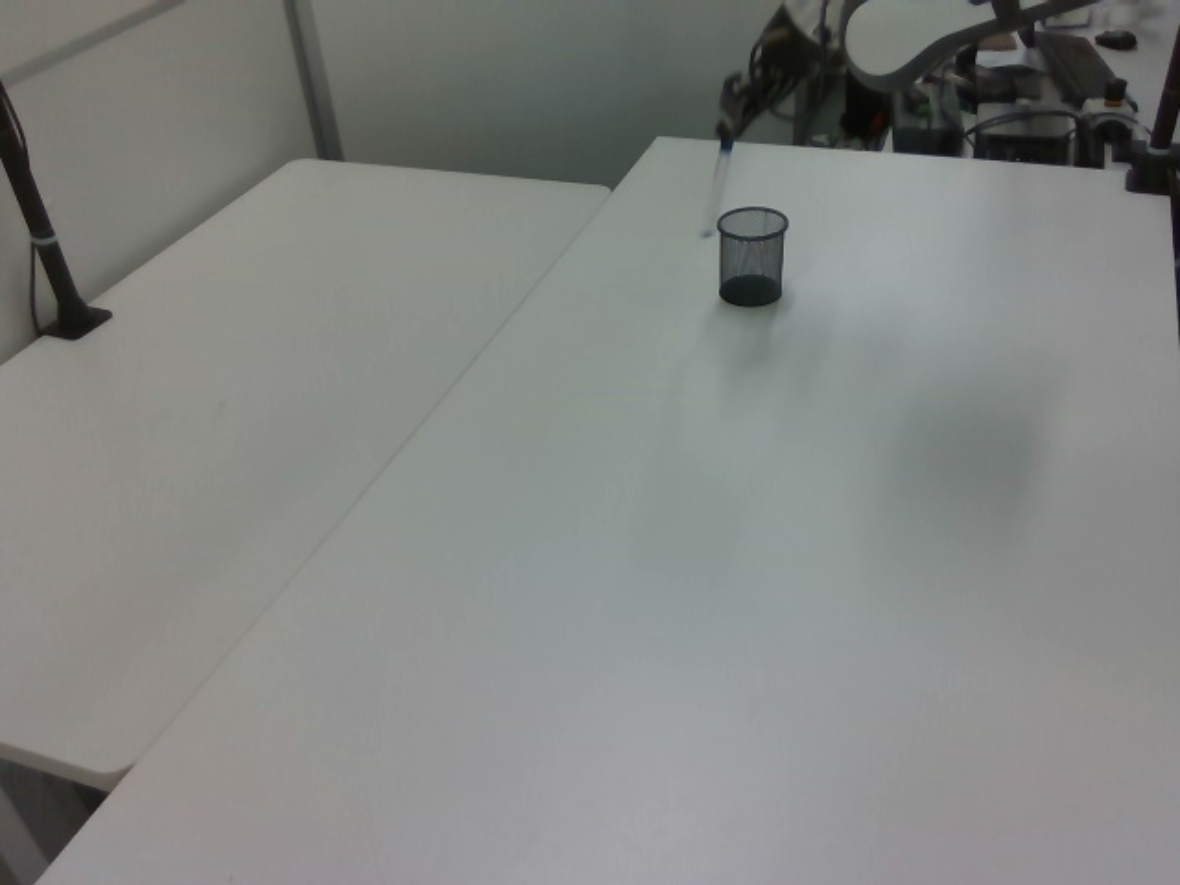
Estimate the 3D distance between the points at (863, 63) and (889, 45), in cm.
3.0
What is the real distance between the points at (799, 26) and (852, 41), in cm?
13.9
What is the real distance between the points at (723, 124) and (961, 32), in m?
0.361
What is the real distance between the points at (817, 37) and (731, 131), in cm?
17.6
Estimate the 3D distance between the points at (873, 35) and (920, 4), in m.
0.047
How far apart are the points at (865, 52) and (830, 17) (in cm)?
12.7
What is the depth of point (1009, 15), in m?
0.943
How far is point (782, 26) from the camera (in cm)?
116.3
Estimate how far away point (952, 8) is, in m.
0.962
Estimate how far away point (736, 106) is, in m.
1.219
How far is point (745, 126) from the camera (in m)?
1.306
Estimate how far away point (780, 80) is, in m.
1.233
